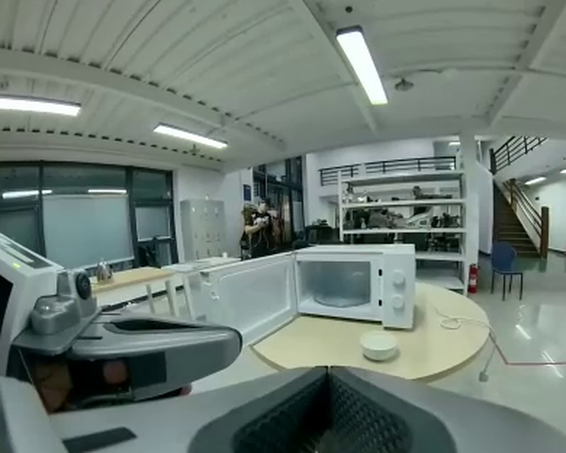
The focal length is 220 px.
the spot at (x=330, y=112) observed depth (centimeters): 328
lens-to-spot at (x=437, y=323) distance (centimeters): 58
nearer item, the spot at (x=418, y=60) vs the spot at (x=420, y=343): spot at (x=420, y=343)
